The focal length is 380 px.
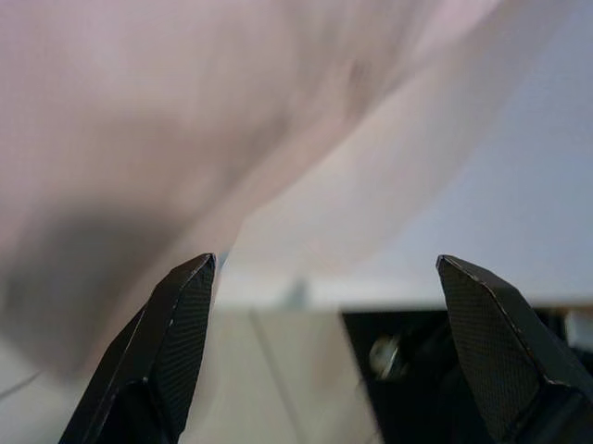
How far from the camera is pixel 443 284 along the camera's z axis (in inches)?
4.40

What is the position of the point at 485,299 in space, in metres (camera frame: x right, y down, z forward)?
(0.044, 0.018, 0.085)

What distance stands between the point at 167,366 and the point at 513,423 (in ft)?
0.22

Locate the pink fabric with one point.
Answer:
(186, 119)

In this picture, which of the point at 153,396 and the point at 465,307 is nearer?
the point at 153,396

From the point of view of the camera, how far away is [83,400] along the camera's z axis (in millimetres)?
64

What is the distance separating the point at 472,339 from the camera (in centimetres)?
9.1

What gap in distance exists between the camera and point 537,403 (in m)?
0.07

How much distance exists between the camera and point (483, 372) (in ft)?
0.28

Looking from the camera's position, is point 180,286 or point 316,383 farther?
point 316,383

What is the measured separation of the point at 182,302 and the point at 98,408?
0.03 metres

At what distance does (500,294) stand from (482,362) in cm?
1.6

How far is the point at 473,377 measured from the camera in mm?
90

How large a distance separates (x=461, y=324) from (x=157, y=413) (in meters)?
0.07

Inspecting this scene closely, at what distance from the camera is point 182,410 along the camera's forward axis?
0.08 metres

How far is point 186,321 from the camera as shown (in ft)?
0.28

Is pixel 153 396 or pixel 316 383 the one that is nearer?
pixel 153 396

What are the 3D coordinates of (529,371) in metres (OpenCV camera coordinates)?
(0.043, 0.028, 0.068)
